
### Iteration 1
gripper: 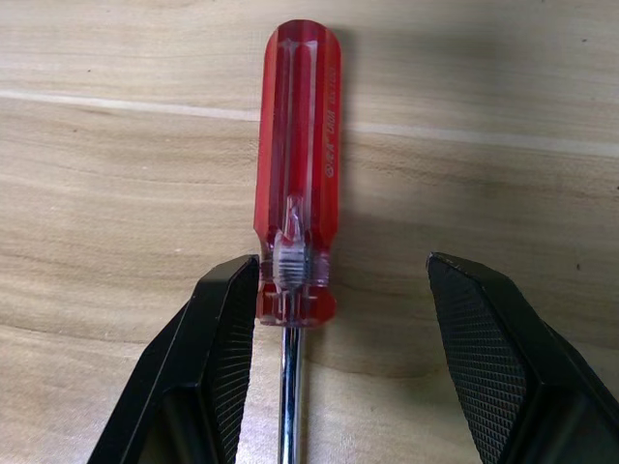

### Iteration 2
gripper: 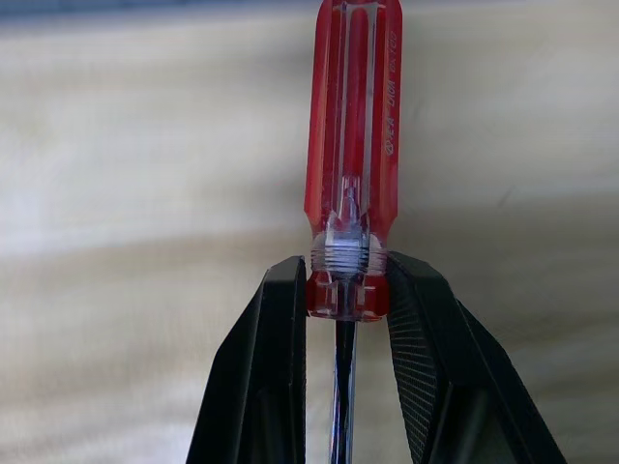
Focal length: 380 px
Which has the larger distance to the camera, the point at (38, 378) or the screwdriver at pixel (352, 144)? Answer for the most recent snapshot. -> The point at (38, 378)
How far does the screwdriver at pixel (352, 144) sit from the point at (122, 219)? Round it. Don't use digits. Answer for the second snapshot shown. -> Ten centimetres
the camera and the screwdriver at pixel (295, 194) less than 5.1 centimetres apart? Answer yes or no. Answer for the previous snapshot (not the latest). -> No
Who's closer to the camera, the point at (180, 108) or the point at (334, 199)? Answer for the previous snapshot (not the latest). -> The point at (334, 199)
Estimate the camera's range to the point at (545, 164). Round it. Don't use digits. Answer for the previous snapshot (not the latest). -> Twelve centimetres
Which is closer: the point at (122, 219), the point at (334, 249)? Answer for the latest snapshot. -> The point at (334, 249)
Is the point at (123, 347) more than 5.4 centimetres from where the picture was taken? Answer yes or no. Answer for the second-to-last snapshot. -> Yes
